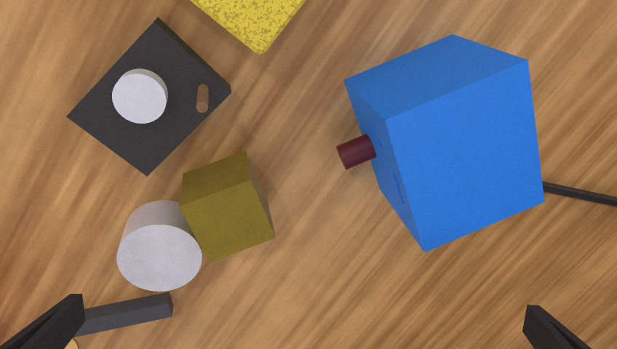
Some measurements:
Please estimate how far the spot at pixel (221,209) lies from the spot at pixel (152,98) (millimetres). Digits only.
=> 63
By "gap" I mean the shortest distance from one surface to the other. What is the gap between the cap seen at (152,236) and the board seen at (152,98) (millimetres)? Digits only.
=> 22
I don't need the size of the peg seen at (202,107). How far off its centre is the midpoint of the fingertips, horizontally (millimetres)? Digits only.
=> 27
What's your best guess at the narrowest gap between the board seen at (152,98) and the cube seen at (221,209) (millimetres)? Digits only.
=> 16
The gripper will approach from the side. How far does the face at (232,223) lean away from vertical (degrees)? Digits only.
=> 90
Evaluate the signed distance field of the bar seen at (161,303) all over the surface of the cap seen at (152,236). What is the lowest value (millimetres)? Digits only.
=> 23
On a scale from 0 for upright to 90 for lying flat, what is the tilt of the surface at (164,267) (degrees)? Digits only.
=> 90
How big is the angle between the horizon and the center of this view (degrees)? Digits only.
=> 62
